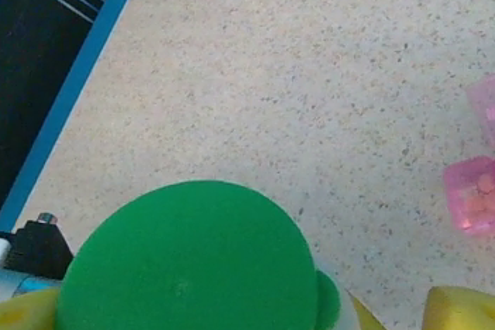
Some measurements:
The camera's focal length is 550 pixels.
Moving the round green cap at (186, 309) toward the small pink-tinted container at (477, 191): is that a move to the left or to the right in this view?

Right

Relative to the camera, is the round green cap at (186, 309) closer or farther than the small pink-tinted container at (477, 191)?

Closer

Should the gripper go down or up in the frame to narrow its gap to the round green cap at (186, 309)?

Up

